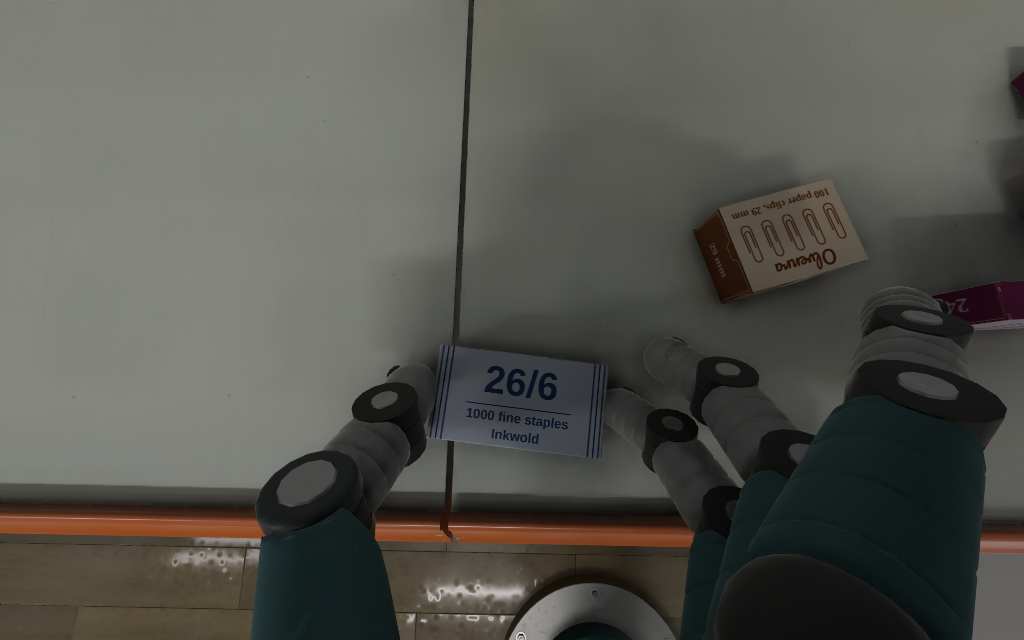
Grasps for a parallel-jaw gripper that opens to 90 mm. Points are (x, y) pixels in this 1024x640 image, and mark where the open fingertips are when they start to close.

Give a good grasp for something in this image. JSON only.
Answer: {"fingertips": [[738, 188], [790, 311]]}

